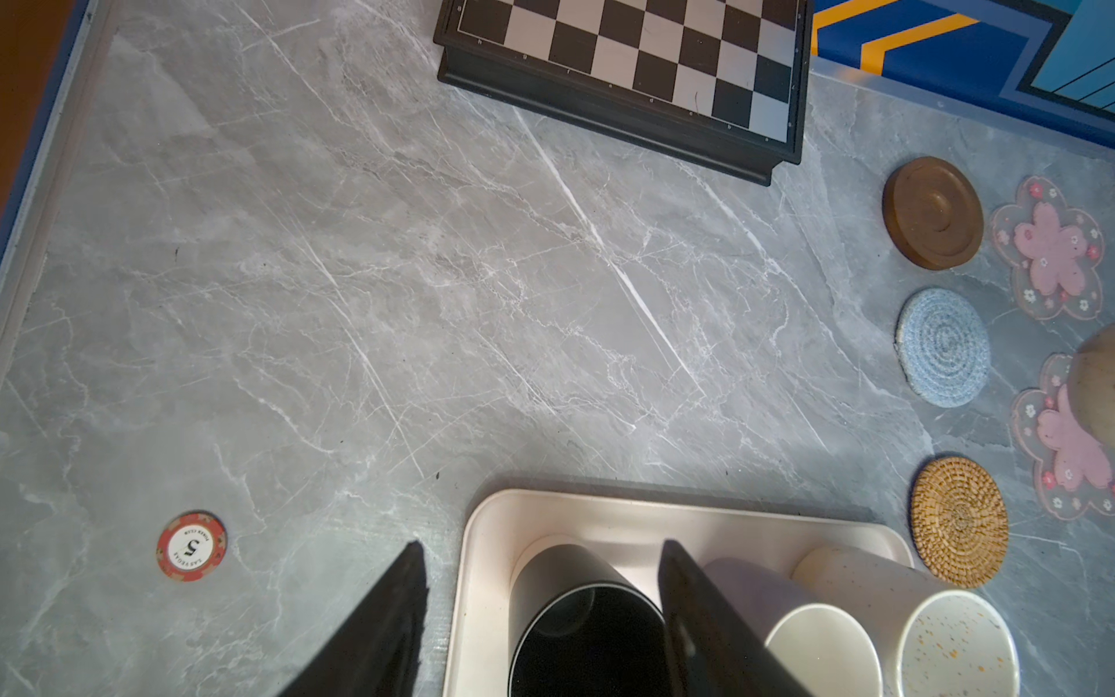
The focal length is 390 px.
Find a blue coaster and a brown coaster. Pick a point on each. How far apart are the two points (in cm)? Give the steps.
Blue coaster: at (943, 347), depth ≈ 37.6 cm
Brown coaster: at (931, 212), depth ≈ 39.4 cm
Offset across the image ≈ 12.8 cm
Depth offset = 39.4 − 37.6 = 1.8 cm
Total distance = √(offset across the image² + depth offset²) = √(12.8² + 1.8²) = 12.9 cm
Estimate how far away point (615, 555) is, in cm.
30.3
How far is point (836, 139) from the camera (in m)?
0.396
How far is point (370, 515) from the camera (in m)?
0.282
